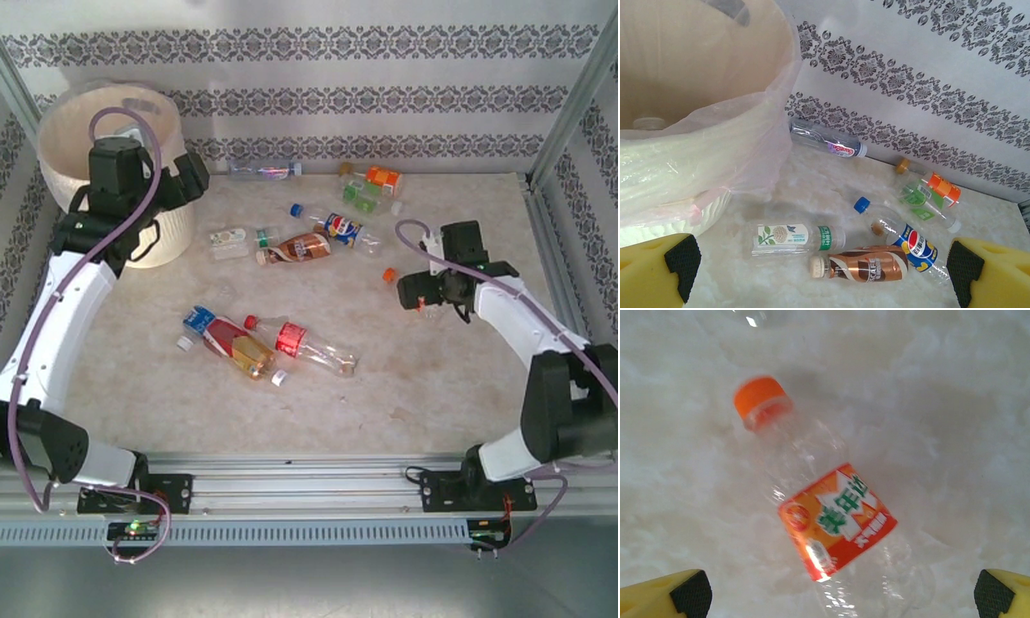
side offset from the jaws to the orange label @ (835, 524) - 0.4cm to the left
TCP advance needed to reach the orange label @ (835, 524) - 3.7cm
